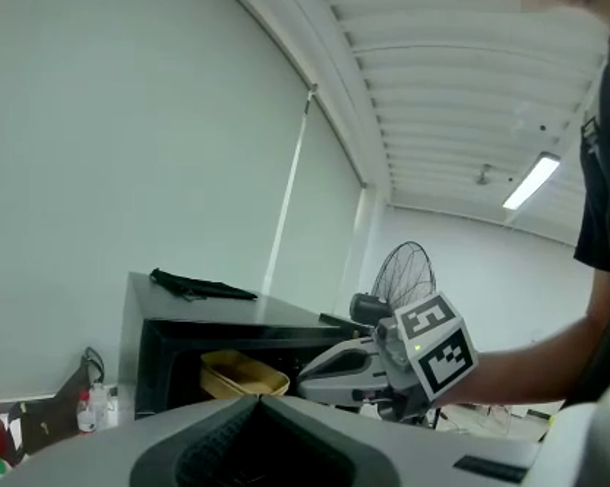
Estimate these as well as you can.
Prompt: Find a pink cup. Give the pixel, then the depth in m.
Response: Pink cup not found.

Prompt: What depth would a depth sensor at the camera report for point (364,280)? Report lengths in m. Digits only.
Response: 3.331

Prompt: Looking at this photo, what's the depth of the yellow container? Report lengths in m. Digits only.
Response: 0.395

